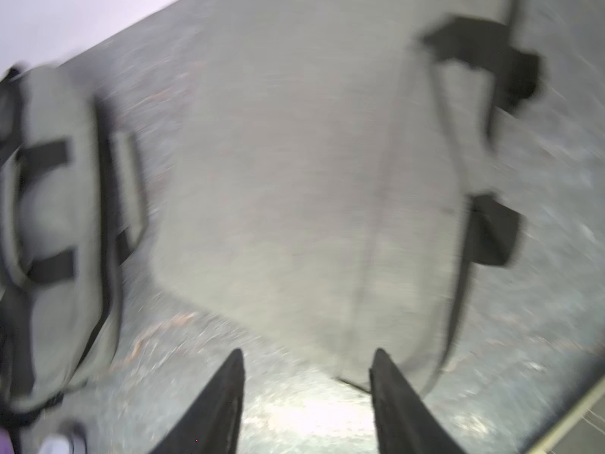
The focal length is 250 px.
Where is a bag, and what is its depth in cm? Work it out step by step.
Pixel: (42, 210)
Edge pixels: (42, 66), (42, 407)
Size in the image = 407 - 66 = 341 px
Actual size ~ 40.5 cm
Distance = focal length * actual size / size in the image = 250 * 40.5 / 341 = 29.7 cm
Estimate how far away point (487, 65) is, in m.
0.20
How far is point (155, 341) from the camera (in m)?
0.31
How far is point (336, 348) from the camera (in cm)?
19.4
